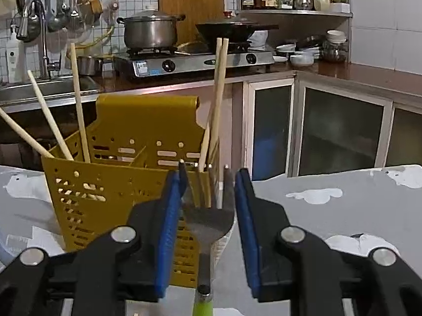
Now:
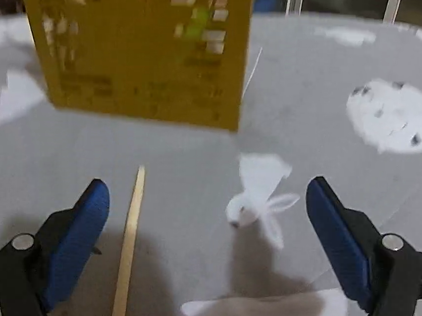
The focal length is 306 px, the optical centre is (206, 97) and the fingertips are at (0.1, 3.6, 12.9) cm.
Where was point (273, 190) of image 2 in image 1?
out of view
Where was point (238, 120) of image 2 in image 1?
[210, 281]
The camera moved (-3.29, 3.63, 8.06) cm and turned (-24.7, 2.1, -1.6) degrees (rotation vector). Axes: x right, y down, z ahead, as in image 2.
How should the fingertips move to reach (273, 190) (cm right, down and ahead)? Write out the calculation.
Same point in image 1: out of view, so can't triangulate
Estimated depth ≈ 17.6 cm
Right of the camera ≈ 4.0 cm
Down from the camera ≈ 5.6 cm
From the fingertips = (right, down, depth) - fingertips = (4.0, 5.6, 17.6) - (0.1, 3.6, 12.9) = (3.9, 2.0, 4.7) cm
If I closed now, would that point be between the fingertips? no
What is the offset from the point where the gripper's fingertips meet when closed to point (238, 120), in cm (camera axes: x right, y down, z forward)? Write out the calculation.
Same point in image 1: (210, 281)
Lens distortion: noticeable, but triangulation still works here
Corrected for the turn = (210, 281) rotated by (24.7, -2.1, 1.6) degrees = (196, 131)
Parallax in x = 196 - 238 = -42 px
Pixels from centre = 196 - 206 = -10 px
Depth = (focal length * move right - pixels from centre * move ahead) / parallax = (306 * (-3.29) - (-10) * 8.06) / (-42) = (-1006.74 - (-80.6)) / (-42) = -926.14 / (-42) = 22.1 cm
Right of the camera = (x - centre x) * depth / focal length = (238 - 206) * 22.1 / 306 = 2.3 cm
Down from the camera = (y - centre y) * depth / focal length = (120 - 97) * 22.1 / 306 = 1.7 cm
From the fingertips = (right, down, depth) - fingertips = (2.3, 1.7, 22.1) - (0.1, 3.6, 12.9) = (2.2, -1.9, 9.2) cm
If I closed now, would that point be between the fingertips? no
